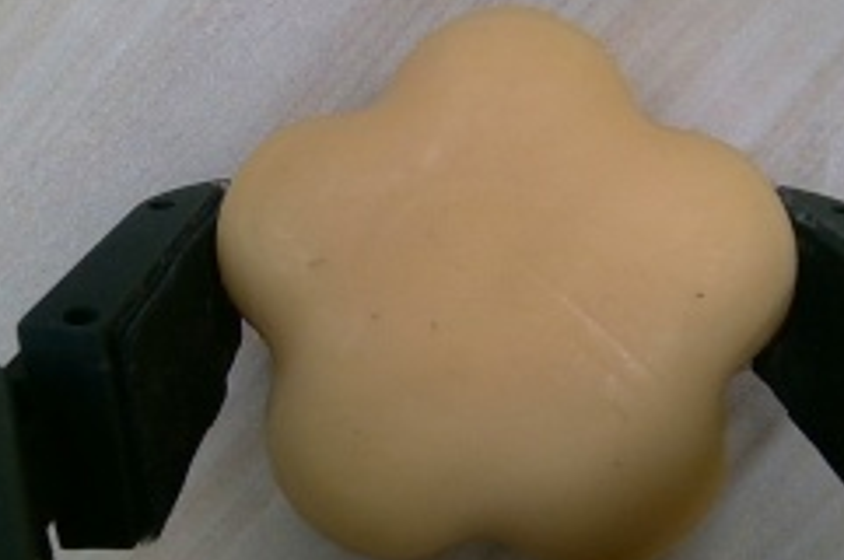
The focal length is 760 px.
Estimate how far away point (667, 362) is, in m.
0.067
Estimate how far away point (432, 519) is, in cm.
7.7
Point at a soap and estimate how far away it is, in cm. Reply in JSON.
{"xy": [509, 253], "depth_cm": 6.9}
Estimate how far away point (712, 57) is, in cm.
11.1
